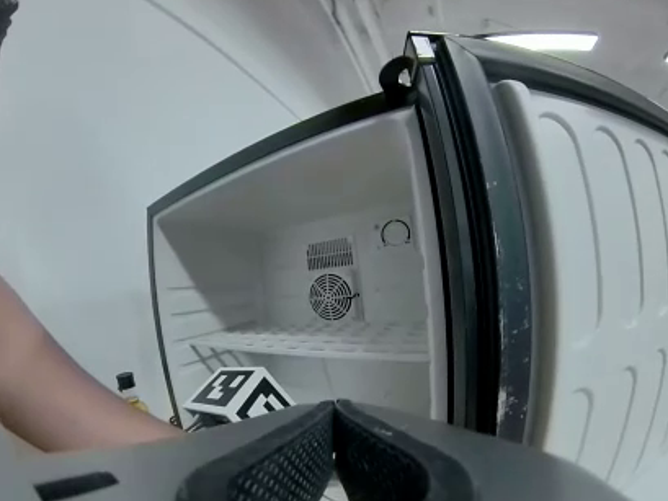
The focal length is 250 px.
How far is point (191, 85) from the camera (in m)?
0.637
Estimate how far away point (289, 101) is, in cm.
123.6
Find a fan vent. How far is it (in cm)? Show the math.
Pixel: (334, 294)
Edge pixels: (315, 312), (346, 280)
Apparent size = √((346 - 315)² + (312 - 280)²) = 45 px
Physical size ≈ 7.5 cm
Depth = focal length × physical size / apparent size = 250 × 7.5 / 45 = 41.7 cm
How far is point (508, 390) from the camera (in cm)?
9.6
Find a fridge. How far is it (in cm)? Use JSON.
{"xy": [487, 245], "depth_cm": 10.2}
